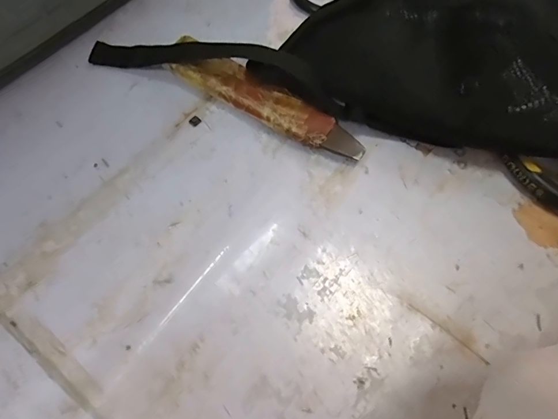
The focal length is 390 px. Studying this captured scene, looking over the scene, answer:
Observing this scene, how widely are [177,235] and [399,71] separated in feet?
0.703

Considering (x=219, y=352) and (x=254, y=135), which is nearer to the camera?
(x=219, y=352)

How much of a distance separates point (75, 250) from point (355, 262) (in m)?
0.206

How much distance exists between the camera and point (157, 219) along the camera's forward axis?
0.294m

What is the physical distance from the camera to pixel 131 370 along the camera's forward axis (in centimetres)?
25.2

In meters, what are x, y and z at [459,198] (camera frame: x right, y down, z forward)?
(0.145, -0.009, 0.311)

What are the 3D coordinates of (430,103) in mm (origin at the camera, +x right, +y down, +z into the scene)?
(118, -83, 302)

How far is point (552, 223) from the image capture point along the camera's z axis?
0.308 meters

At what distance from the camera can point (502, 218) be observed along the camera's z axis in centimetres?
30.7

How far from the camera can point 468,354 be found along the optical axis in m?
0.267

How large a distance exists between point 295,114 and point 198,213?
0.364ft

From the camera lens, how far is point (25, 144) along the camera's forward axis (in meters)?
0.308

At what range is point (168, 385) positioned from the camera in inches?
9.85

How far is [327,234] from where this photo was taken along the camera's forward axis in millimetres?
295

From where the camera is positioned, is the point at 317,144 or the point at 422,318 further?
the point at 317,144

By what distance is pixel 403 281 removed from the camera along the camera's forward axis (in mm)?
285

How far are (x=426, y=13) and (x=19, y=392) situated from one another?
383mm

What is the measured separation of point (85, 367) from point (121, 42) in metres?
0.270

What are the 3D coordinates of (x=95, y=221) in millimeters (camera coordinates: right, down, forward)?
(-137, 9, 290)

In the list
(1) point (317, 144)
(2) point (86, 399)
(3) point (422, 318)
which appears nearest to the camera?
(2) point (86, 399)

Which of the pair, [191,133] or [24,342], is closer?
[24,342]

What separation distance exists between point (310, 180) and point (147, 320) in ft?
0.523

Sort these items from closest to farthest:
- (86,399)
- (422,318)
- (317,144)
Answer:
(86,399)
(422,318)
(317,144)
